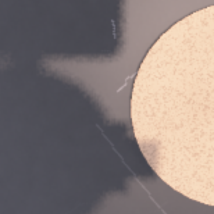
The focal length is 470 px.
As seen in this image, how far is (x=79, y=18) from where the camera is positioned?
203 mm

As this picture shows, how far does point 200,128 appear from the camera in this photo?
8.10 inches

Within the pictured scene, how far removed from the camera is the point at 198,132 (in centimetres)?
20.6

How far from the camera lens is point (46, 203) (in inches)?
8.60

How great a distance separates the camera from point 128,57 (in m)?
0.205

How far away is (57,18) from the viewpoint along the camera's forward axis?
20.3cm

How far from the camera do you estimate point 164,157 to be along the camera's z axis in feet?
0.684
